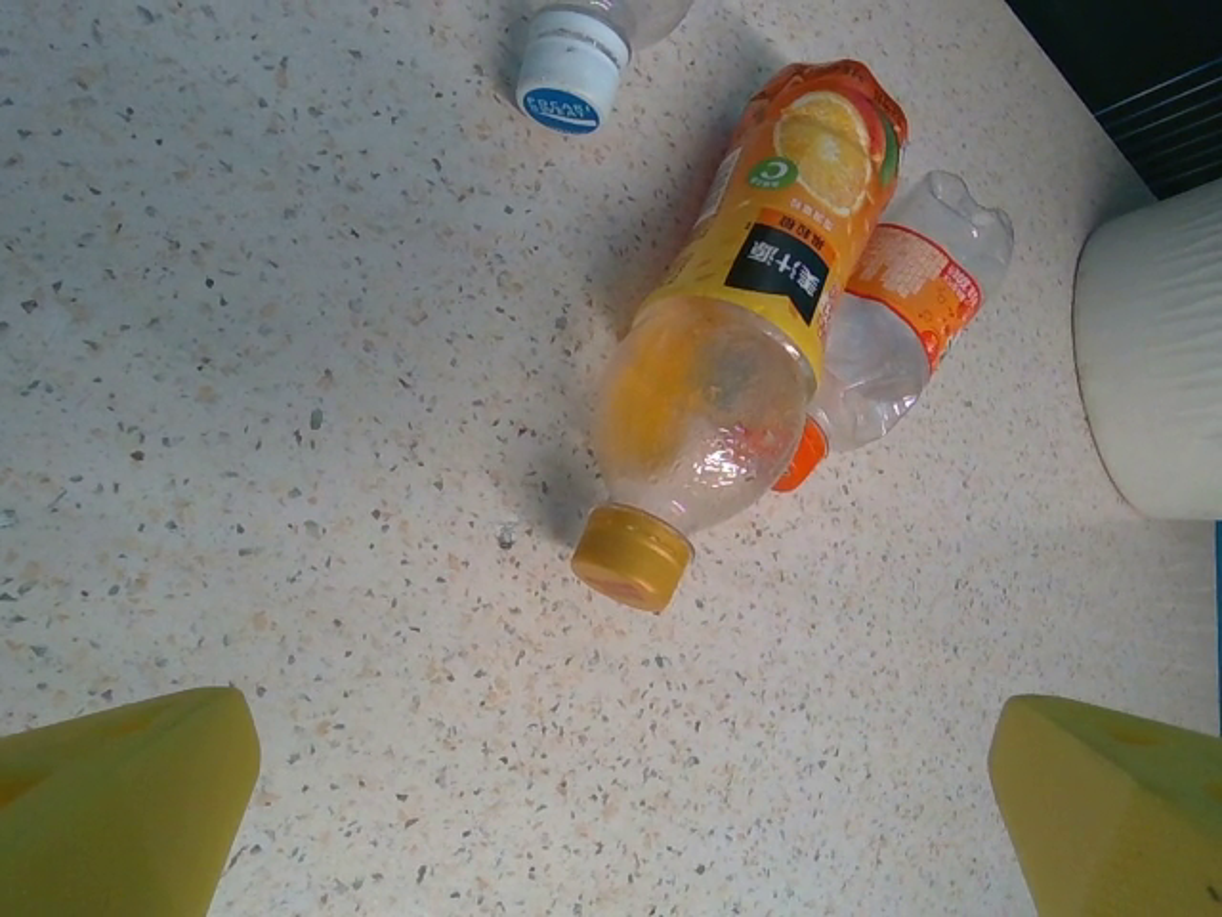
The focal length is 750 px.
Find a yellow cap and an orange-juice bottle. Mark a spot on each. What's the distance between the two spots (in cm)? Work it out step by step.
Yellow cap: at (631, 554), depth ≈ 19.6 cm
Orange-juice bottle: at (711, 381), depth ≈ 20.4 cm
Offset in the image plane ≈ 5.2 cm
Depth offset = 20.4 - 19.6 = 0.8 cm
Straight-line distance = √(offset in the image plane² + depth offset²) = √(5.2² + 0.8²) = 5.3 cm
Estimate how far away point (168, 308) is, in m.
0.175
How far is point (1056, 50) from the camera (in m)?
0.519
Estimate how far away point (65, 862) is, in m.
0.065
